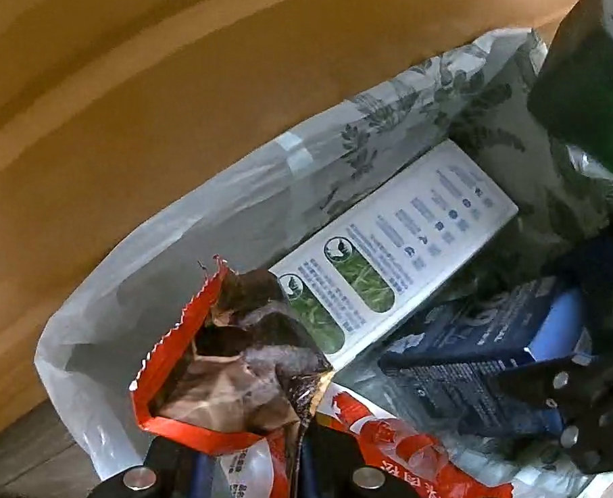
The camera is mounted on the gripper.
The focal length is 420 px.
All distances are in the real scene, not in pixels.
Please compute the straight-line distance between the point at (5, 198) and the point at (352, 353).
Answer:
177 mm.
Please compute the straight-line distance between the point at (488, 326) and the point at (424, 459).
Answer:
97 mm.
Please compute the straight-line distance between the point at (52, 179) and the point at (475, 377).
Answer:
192 mm.
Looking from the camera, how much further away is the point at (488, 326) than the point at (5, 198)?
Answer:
103 mm.
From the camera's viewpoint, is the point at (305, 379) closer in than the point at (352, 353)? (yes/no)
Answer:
Yes.
